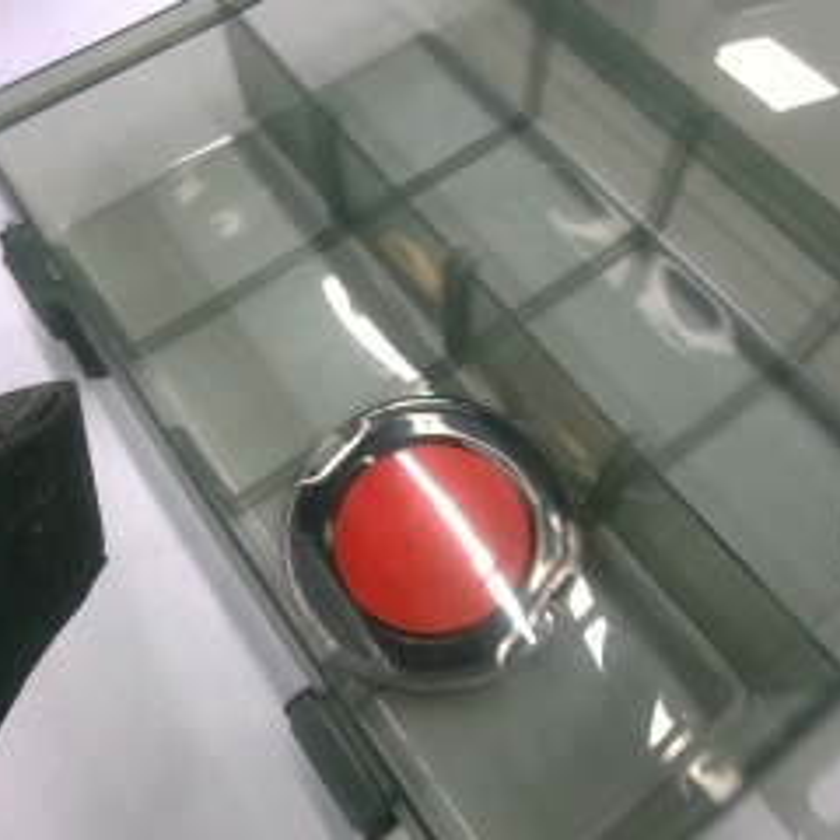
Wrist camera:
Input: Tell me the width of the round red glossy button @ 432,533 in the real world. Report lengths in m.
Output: ~0.040 m
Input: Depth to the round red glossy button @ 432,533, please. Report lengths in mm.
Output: ~158 mm
